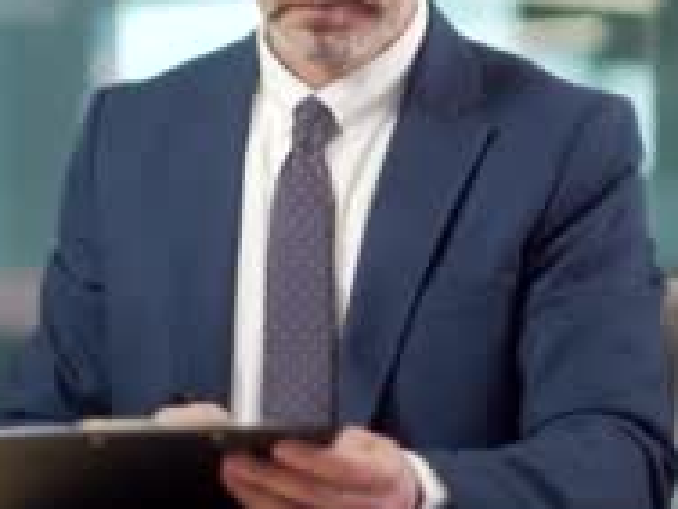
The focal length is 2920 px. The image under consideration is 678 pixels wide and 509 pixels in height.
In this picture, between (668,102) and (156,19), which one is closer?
(156,19)

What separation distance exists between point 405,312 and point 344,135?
19 centimetres

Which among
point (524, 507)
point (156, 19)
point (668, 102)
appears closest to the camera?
point (524, 507)

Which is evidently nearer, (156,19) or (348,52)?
(348,52)

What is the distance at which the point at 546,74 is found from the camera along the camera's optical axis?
2646 mm

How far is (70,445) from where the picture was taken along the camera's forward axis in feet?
6.74

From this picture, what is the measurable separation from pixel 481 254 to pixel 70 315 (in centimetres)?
41

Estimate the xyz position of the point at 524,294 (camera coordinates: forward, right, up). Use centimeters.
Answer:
(251, 16, -3)

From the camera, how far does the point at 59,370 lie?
2.66 metres

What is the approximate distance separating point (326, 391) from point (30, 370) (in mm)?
336

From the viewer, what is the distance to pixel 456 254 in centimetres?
248

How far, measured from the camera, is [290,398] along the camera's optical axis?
2470mm

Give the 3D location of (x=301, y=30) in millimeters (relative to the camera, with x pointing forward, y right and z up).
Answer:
(2535, -33, 195)

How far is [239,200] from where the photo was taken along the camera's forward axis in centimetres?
256

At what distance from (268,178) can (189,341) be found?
0.16 m

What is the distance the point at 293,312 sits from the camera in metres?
2.48

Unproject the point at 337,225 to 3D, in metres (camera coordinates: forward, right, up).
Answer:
(2.52, 0.00, 0.02)

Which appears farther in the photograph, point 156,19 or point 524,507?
point 156,19

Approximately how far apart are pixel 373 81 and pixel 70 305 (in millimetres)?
353

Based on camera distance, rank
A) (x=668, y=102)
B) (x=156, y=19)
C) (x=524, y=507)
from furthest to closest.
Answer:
1. (x=668, y=102)
2. (x=156, y=19)
3. (x=524, y=507)

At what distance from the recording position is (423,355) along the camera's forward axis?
97.2 inches

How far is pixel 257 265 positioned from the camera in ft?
8.35

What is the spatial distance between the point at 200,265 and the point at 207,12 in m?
2.55
